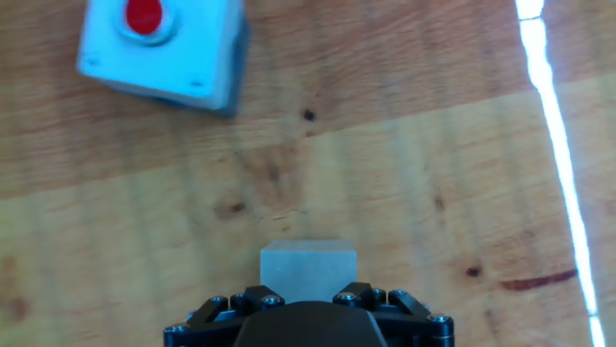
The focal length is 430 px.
**Please tell me the depth of the surface at [229, 189] as seen from the camera. Report lengths in cm. Round it. Don't use digits.**
Thirty-three centimetres.

**The surface at [194, 59] and the surface at [307, 50]: which is further from the camera?**
The surface at [307, 50].

**For the surface at [267, 15] and the surface at [211, 107], whose distance to the camera is larger?**
The surface at [267, 15].

**Where along the depth axis is the surface at [332, 221], counting from the camera in cm? Round it. Don't use digits.**
Thirty-three centimetres.

**Range to the surface at [182, 303] in cm? Round it. Don't use digits.**
Thirty-three centimetres.

**If you stretched a string from the surface at [307, 50] straight to the surface at [182, 303], how long would it be in cm? Round it. Don't use digits.**
Twenty-one centimetres.

